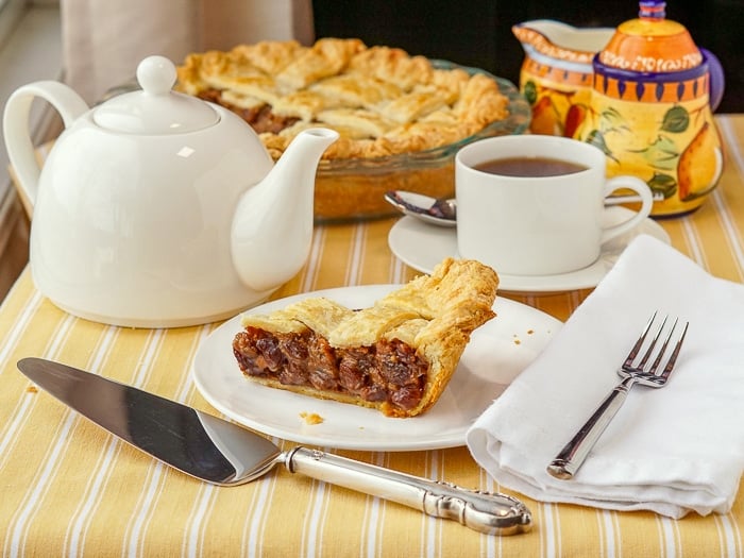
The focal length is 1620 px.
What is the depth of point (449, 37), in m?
1.500
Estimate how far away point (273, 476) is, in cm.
69.7
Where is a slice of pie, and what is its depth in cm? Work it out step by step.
Location: (373, 341)
Endpoints: (241, 369), (494, 314)
Apparent size = sqrt((494 - 241)**2 + (369 - 314)**2) = 259 px
Actual size ~ 11.9 cm
Depth = focal length * actual size / apparent size = 1620 * 11.9 / 259 = 74.4 cm
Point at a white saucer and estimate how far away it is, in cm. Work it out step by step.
Location: (443, 244)
Endpoints: (390, 249), (669, 242)
Apparent size = sqrt((669 - 390)**2 + (249 - 242)**2) = 279 px
Actual size ~ 15.4 cm
Depth = focal length * actual size / apparent size = 1620 * 15.4 / 279 = 89.4 cm
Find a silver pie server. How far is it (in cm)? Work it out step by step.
Location: (256, 452)
Endpoints: (18, 367), (528, 528)
Apparent size = sqrt((528 - 18)**2 + (528 - 367)**2) = 535 px
Actual size ~ 23.2 cm
Depth = focal length * actual size / apparent size = 1620 * 23.2 / 535 = 70.3 cm
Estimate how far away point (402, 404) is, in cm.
72.2
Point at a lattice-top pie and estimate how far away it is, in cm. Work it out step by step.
Location: (343, 96)
Endpoints: (181, 77), (506, 115)
Apparent size = sqrt((506 - 181)**2 + (115 - 77)**2) = 327 px
Actual size ~ 22.8 cm
Depth = focal length * actual size / apparent size = 1620 * 22.8 / 327 = 113.0 cm
